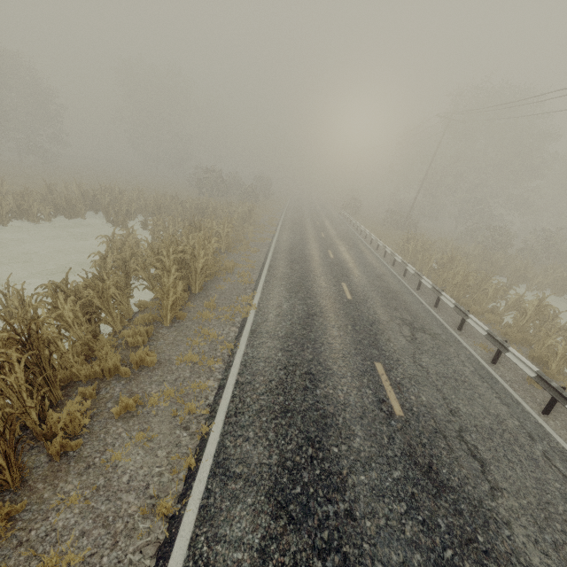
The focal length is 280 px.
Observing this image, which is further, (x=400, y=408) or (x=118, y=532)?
(x=400, y=408)

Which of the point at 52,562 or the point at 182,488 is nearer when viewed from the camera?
the point at 52,562

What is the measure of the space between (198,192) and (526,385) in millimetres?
33144

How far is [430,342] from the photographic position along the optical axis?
916cm

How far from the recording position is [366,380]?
6809 millimetres

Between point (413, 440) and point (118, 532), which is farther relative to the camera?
point (413, 440)

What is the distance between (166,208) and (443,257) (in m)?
18.3

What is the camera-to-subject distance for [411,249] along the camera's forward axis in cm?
1870

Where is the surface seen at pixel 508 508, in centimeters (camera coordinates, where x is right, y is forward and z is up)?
(355, 447, -354)

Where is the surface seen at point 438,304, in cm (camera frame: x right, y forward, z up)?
(725, 1322, -97)

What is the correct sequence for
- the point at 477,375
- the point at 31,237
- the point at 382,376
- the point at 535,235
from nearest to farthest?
the point at 382,376, the point at 477,375, the point at 31,237, the point at 535,235

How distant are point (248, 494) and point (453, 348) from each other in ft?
25.6

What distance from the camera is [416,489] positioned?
14.8 ft

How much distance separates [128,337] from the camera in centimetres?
716

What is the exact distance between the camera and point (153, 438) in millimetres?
4922

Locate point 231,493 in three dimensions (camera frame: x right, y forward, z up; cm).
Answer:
(-75, 412, -305)

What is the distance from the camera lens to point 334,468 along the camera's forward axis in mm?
4641

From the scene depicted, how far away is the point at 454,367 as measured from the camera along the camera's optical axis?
26.4 ft

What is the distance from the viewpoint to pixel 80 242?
15.6 m

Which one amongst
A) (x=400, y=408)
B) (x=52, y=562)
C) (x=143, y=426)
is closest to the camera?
(x=52, y=562)

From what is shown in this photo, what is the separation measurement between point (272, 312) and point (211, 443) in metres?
5.04
